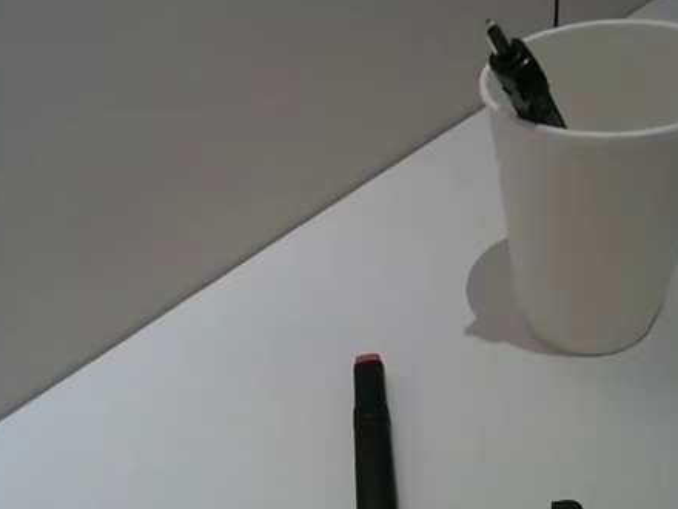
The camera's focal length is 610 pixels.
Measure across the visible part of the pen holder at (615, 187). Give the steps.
Actual size: about 13.4 cm
Opposite edges: (614, 352), (617, 21)
Apparent size = sqrt((617 - 614)^2 + (352 - 21)^2) = 331 px
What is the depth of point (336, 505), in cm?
24.3
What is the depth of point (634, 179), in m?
0.192
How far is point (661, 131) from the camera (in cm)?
17.8
